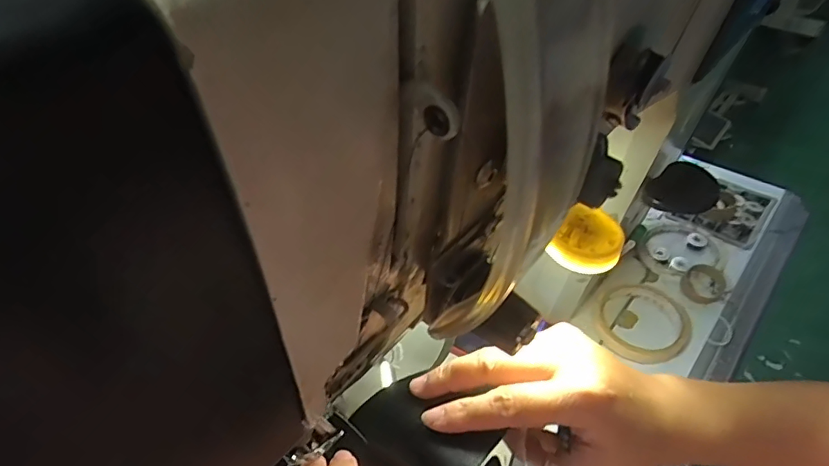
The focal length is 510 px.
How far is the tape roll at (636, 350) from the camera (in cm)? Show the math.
Opposite edges: (593, 324), (691, 324)
Actual span ≈ 9.8 cm
Span in the image = 691 - 593 = 98 px
Depth = focal length · actual span / span in the image = 510 · 9.8 / 98 = 51.0 cm
